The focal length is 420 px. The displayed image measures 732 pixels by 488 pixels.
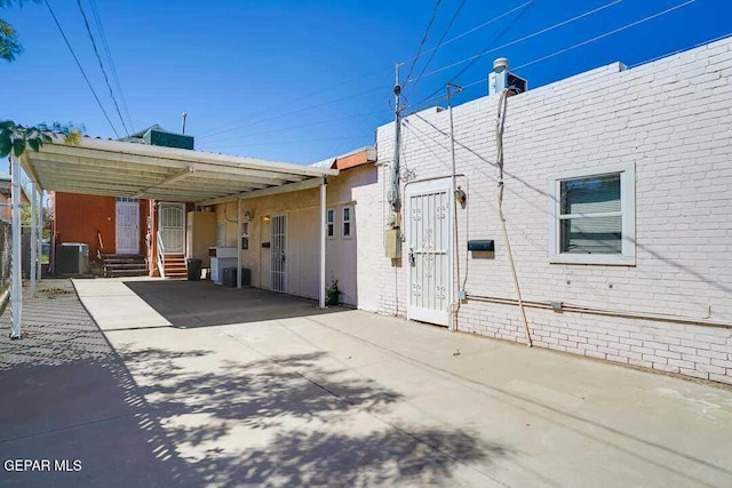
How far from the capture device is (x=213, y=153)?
7.47 meters

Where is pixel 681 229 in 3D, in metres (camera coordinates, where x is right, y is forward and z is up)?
(3.39, 4.48, 0.16)

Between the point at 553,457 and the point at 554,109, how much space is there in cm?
444

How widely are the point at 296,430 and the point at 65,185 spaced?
36.5 ft

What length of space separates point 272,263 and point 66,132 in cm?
1019

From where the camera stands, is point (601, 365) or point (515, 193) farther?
point (515, 193)

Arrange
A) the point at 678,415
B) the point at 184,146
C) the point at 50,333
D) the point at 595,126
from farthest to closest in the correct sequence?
the point at 184,146
the point at 50,333
the point at 595,126
the point at 678,415

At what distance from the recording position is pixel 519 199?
5.90 m

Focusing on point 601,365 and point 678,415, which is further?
point 601,365

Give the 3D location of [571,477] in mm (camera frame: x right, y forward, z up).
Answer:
(1273, 2578, -1446)

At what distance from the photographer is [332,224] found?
9867mm

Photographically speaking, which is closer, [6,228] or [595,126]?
[595,126]

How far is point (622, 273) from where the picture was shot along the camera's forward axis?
4926mm

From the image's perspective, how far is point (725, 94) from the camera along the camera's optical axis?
166 inches

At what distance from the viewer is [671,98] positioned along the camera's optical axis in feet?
14.9

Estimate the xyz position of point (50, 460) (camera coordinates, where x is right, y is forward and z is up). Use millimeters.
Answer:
(-2092, 2762, -1435)

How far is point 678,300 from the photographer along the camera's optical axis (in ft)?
14.7

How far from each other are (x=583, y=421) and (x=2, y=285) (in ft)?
39.3

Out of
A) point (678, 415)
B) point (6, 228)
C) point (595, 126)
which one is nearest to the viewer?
point (678, 415)

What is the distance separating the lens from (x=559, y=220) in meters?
5.49

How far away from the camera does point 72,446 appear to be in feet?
9.67

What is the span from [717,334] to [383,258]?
16.9ft

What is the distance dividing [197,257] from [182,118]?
1055 centimetres
